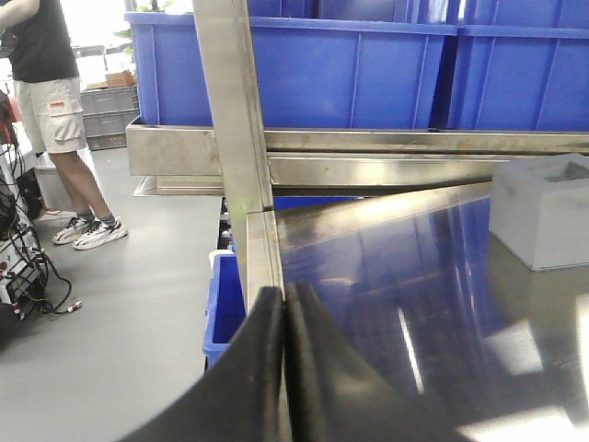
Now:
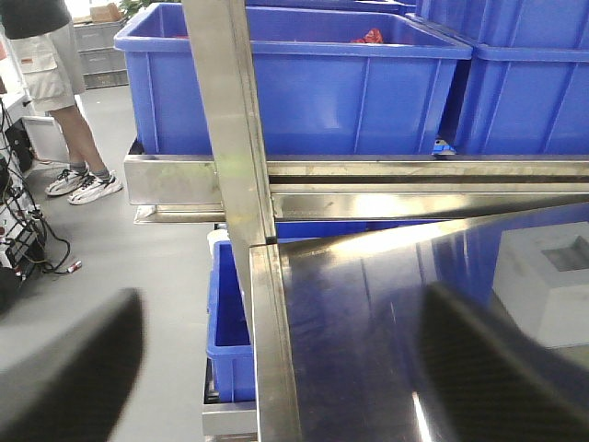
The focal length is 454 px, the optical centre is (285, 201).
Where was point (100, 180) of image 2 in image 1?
[106, 226]
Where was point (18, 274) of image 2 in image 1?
[17, 312]
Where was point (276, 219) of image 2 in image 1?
[273, 187]
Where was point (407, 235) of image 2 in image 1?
[403, 197]
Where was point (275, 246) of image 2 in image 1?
[272, 212]
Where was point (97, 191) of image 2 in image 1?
[102, 237]
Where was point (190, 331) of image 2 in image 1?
[189, 366]
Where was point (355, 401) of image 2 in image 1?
[350, 309]
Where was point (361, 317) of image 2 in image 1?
[356, 252]
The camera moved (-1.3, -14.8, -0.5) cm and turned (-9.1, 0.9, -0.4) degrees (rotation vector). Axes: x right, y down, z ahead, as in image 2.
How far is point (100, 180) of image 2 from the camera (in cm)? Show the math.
In image 1: (106, 226)
Lens distortion: small
Corrected for the turn = (106, 226) rotated by (9.1, -0.9, 0.4) degrees = (97, 152)
Parallax in y = 152 - 180 = -28 px
Pixels from centre = 152 - 201 = -49 px
Depth = (focal length * move down - pixels from centre * move ahead) / parallax = (454 * (-14.8) - (-49) * (-0.5)) / (-28) = (-6719.2 - 24.5) / (-28) = -6743.7 / (-28) = 240.8 cm
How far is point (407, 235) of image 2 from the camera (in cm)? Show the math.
In image 1: (403, 197)
Lens distortion: small
Corrected for the turn = (403, 197) rotated by (9.1, -0.9, 0.4) degrees = (397, 125)
Parallax in y = 125 - 235 = -110 px
Pixels from centre = 125 - 201 = -76 px
Depth = (focal length * move down - pixels from centre * move ahead) / parallax = (454 * (-14.8) - (-76) * (-0.5)) / (-110) = (-6719.2 - 38) / (-110) = -6757.2 / (-110) = 61.4 cm
